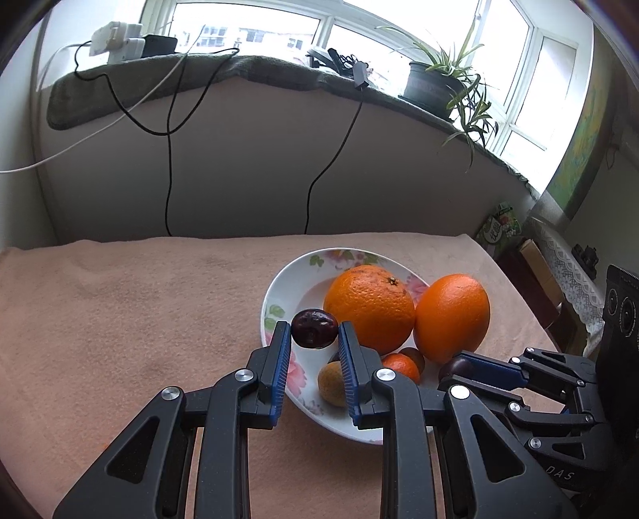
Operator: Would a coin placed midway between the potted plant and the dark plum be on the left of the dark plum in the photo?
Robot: No
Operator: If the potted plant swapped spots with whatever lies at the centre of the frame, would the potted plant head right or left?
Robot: Left
